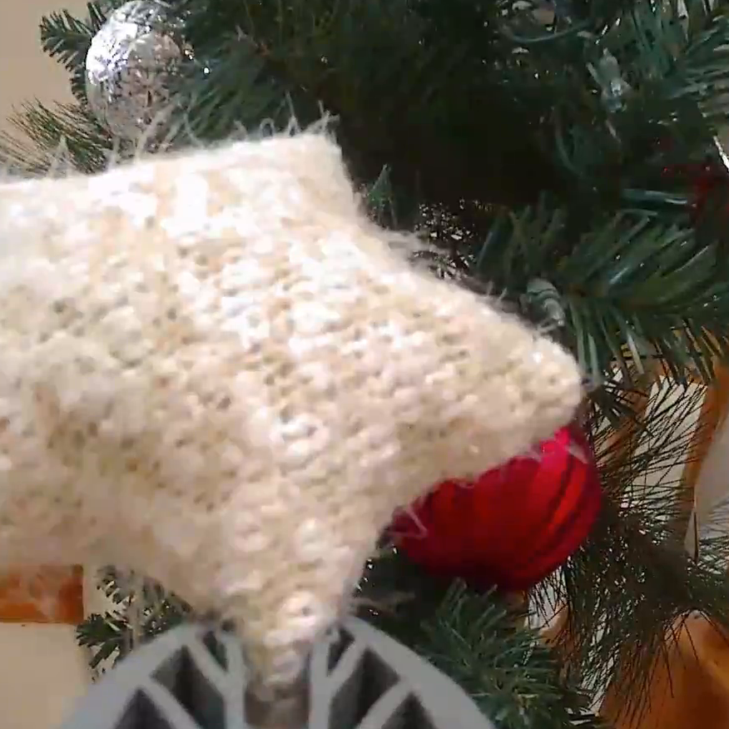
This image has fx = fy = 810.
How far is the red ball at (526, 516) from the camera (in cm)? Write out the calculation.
True size ≈ 6.4 cm
Endpoints: (420, 565), (599, 483)
Size in pixels = √((599 - 420)² + (565 - 483)²) = 197 px
Distance = focal length × true size / size in pixels = 810 × 6.4 / 197 = 26.3 cm
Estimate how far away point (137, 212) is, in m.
0.128
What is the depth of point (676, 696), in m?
0.797
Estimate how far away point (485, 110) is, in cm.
31.1
